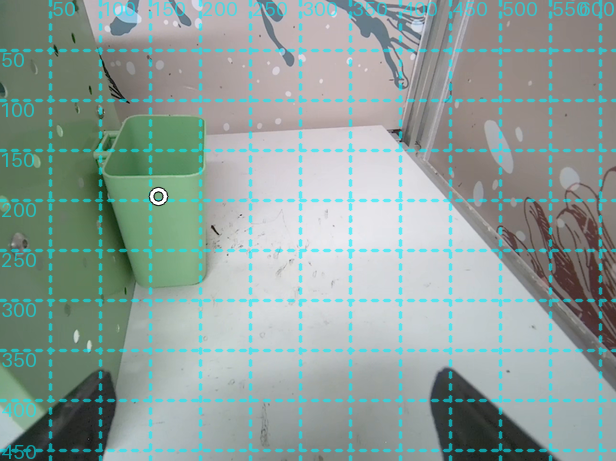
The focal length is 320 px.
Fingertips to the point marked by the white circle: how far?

136 millimeters

